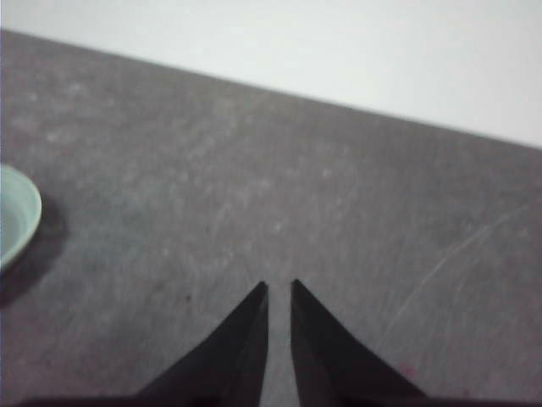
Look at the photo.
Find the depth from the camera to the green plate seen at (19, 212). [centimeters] The camera is 31.1 centimeters from the green plate seen at (19, 212).
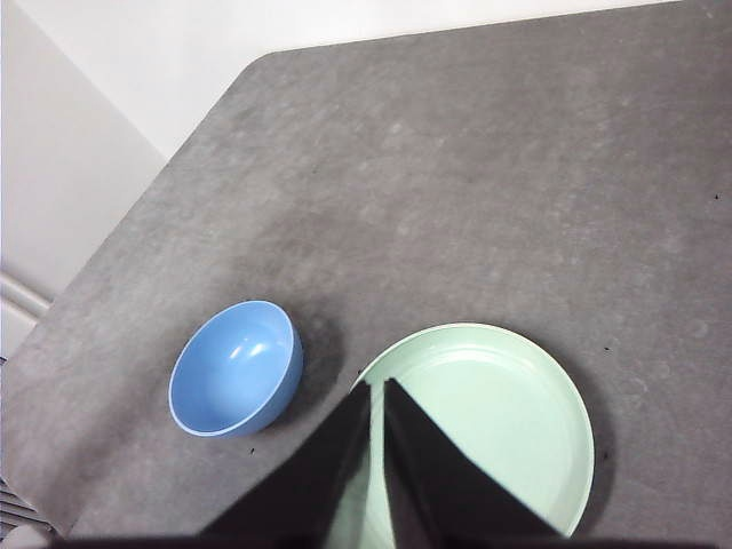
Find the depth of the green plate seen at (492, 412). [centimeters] The camera is 40.6 centimeters from the green plate seen at (492, 412).
